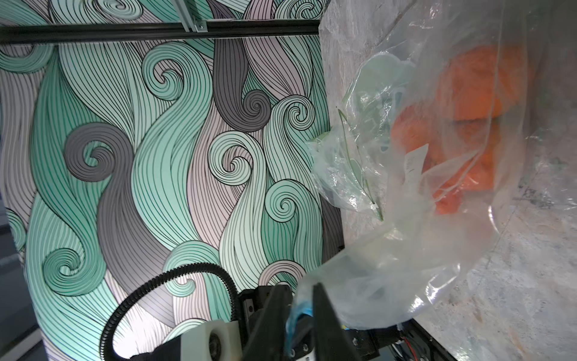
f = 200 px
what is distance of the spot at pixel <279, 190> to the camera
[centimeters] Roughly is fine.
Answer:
71 cm.
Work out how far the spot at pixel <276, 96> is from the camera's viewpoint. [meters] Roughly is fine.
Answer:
0.69 m.
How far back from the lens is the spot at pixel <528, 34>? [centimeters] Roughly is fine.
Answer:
19 cm.
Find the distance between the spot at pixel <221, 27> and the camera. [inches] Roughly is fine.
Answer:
24 in.
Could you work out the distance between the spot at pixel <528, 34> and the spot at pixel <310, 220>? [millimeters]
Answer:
638 mm.
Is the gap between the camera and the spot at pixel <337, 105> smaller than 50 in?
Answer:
Yes.
